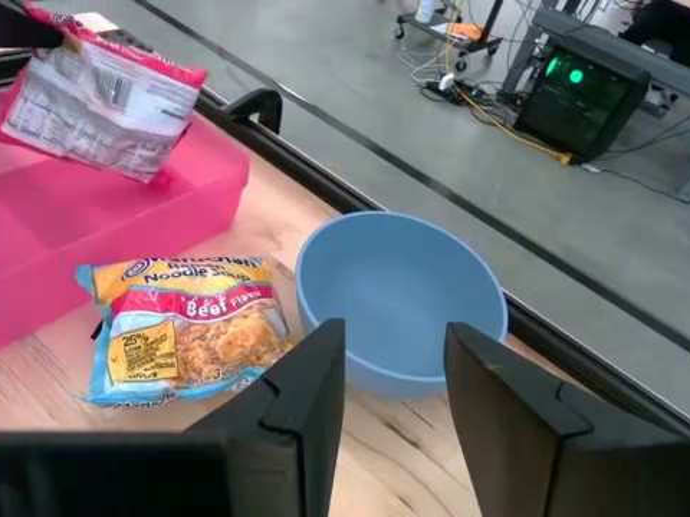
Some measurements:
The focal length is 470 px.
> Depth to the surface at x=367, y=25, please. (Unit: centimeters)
344.0 centimeters
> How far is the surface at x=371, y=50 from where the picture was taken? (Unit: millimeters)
3141 millimeters
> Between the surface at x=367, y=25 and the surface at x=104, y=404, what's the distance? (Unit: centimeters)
366.8 centimeters
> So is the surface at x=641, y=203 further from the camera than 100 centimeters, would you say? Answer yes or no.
Yes
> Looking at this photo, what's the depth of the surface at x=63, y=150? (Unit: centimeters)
37.4 centimeters
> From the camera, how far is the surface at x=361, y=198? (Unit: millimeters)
477 millimeters
